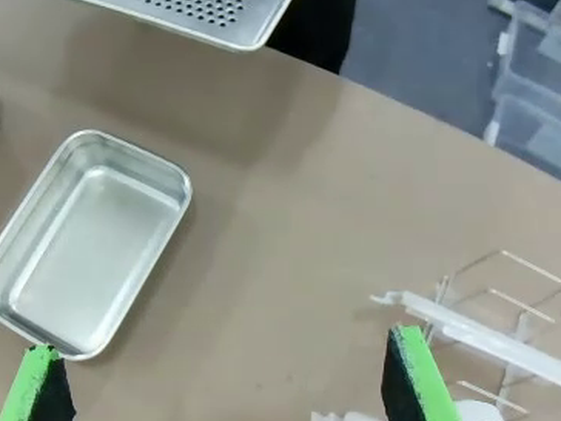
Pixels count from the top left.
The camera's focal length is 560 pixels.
- distance from camera to point (537, 289)? I need it in centimetres. Round it. Answer in a sentence.
- The range from the camera to point (537, 289) is 51 centimetres.
- What distance is there between point (349, 144) and point (537, 289)? I need it in centimetres. Round it. Answer in a sentence.
- A string stretched from point (349, 144) to point (537, 289) would measure 24 centimetres.
- Range to point (349, 144)? I need it in centimetres. Round it. Answer in a sentence.
- Along the camera's viewing axis, point (349, 144) is 55 centimetres out.
- Find the depth of point (14, 364). I need it in centimetres. Round it. Answer in a sentence.
- The estimated depth of point (14, 364) from the camera is 44 centimetres.
- Quick one: depth of point (242, 171)? I need it in centimetres. Round it. Answer in a sentence.
- Judging by eye, point (242, 171) is 53 centimetres from the camera.
